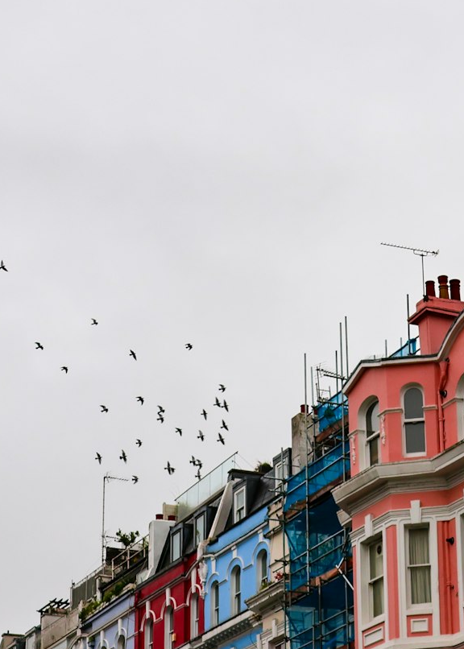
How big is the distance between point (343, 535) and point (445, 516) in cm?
563

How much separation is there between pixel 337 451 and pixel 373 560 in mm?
5362

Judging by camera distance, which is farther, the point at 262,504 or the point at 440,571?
the point at 262,504

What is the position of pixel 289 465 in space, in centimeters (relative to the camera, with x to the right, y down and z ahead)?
(167, 410, 4767)

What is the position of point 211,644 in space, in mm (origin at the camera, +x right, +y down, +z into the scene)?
(-635, 9972, 50980)

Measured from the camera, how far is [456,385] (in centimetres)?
3782

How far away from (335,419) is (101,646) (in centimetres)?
1952

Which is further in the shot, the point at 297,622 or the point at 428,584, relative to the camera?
the point at 297,622

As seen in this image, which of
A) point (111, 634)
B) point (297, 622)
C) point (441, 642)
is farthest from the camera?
point (111, 634)

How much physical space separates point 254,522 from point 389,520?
11.7 m

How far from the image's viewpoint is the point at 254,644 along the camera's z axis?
48159 millimetres

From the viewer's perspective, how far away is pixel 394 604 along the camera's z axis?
3738 cm

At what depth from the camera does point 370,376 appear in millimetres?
39811

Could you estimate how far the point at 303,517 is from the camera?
45.1m

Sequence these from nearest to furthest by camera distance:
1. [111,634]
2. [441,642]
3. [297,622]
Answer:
[441,642] < [297,622] < [111,634]

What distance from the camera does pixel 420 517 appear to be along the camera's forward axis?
124 ft

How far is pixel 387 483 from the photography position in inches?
1506

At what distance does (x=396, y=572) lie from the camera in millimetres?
37531

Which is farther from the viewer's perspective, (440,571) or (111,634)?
(111,634)

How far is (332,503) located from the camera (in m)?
43.9

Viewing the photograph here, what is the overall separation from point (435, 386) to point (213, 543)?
15688mm

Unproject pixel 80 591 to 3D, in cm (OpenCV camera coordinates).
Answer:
(-633, 1114, 6823)

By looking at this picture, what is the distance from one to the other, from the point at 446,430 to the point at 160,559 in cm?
2235
